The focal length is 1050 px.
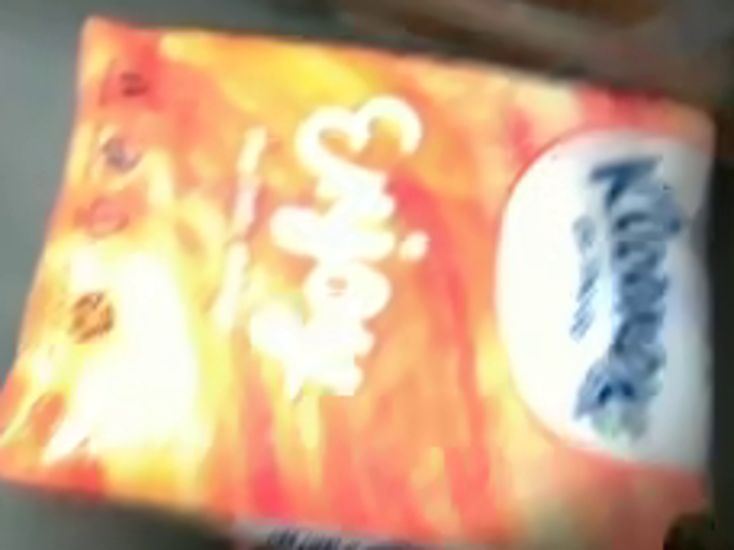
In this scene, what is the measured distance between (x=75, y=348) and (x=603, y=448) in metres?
0.056

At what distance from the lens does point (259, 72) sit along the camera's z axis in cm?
11.4

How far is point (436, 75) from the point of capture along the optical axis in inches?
4.60

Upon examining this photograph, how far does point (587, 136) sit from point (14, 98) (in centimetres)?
7.2

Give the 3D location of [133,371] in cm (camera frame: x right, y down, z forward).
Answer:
(-2.4, 1.0, 10.6)

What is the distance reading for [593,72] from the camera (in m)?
0.120

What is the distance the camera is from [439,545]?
11.1 cm

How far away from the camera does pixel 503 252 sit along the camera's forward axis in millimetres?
113

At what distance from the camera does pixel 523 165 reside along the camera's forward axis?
115 millimetres

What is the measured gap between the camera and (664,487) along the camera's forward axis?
116 mm

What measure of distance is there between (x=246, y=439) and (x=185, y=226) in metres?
0.023

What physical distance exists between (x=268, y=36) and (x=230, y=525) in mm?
54

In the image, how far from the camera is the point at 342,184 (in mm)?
111

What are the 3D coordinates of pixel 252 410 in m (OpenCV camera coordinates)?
(-0.012, 0.014, 0.108)

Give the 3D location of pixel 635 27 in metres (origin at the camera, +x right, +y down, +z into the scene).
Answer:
(0.026, -0.024, 0.105)

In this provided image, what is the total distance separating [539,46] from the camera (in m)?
0.116

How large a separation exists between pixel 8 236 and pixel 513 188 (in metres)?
0.066
